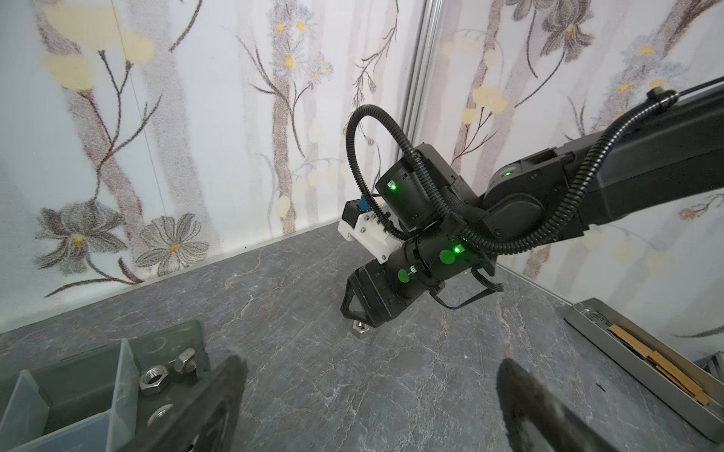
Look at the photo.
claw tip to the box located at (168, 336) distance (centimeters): 29.0
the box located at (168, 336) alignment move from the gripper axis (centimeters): 21.8 left, then 14.0 down
